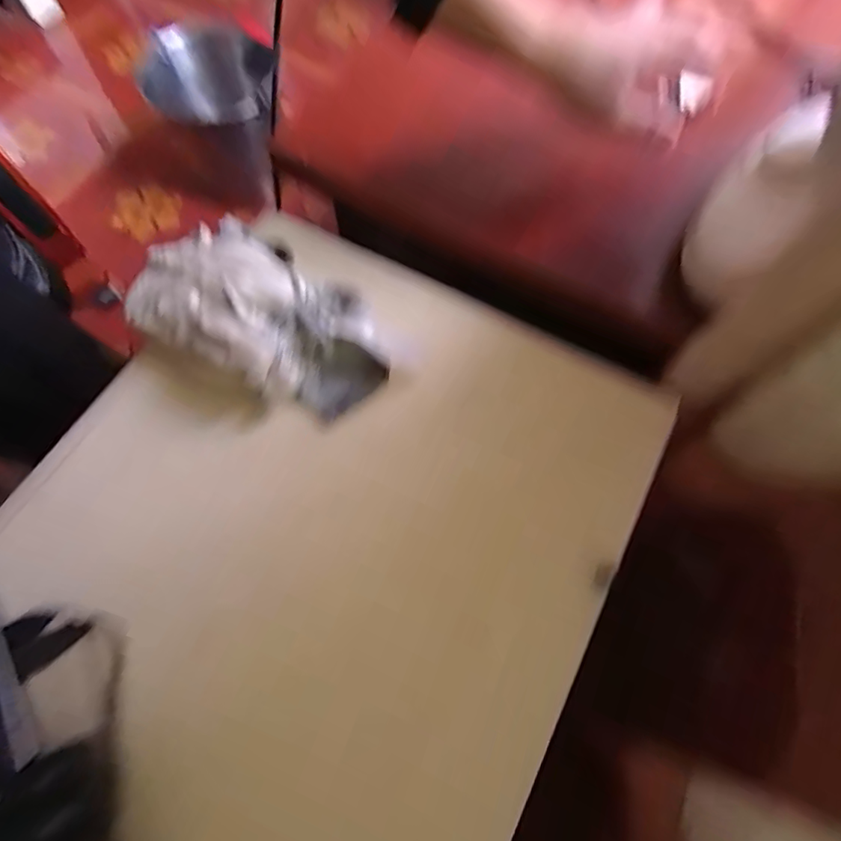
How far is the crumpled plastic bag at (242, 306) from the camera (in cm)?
36.7
